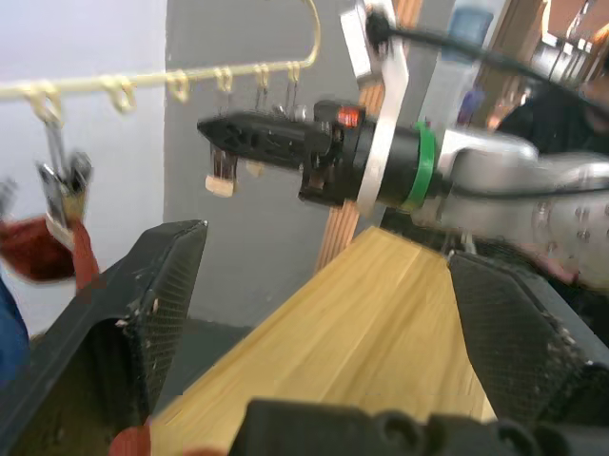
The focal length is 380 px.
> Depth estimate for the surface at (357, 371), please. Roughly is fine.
419 mm
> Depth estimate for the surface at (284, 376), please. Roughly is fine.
402 mm
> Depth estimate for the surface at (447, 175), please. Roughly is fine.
195 mm
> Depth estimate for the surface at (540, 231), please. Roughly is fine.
194 mm
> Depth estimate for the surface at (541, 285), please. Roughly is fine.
78 mm
